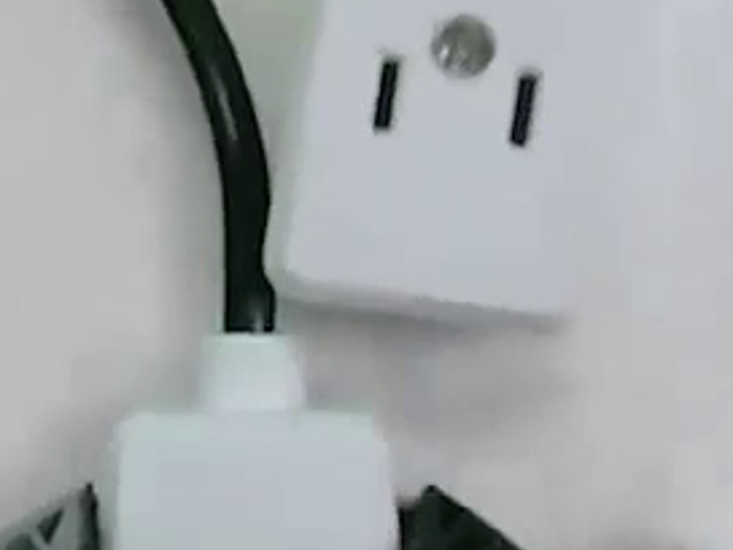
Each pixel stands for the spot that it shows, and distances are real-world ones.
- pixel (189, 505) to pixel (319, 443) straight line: 1.4 cm
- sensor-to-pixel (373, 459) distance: 12.5 cm
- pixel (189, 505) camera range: 12.1 cm
